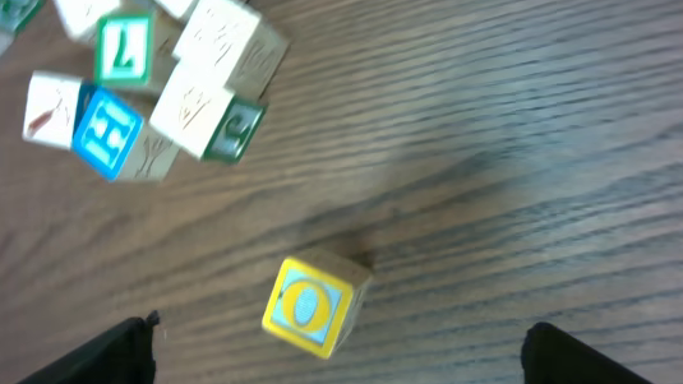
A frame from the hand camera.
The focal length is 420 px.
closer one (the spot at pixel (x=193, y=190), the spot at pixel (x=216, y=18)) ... The spot at pixel (x=216, y=18).
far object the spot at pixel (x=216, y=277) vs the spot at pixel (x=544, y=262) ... The spot at pixel (x=216, y=277).
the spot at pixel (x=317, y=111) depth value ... 0.184 m.
